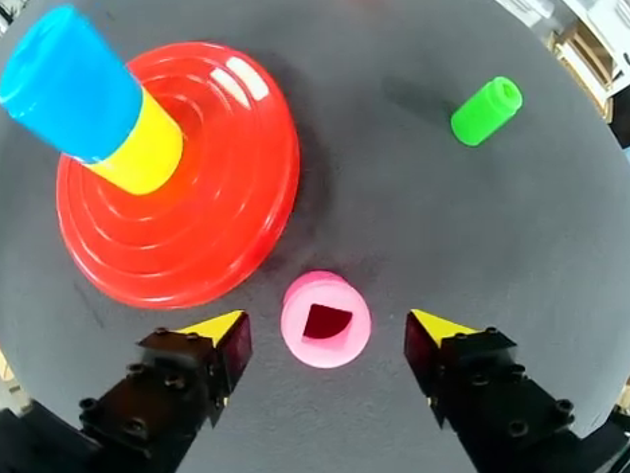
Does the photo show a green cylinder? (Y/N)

Y.

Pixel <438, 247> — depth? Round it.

16 centimetres.

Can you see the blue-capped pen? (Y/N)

N.

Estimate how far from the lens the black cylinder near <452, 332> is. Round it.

The camera can't see the black cylinder from here.

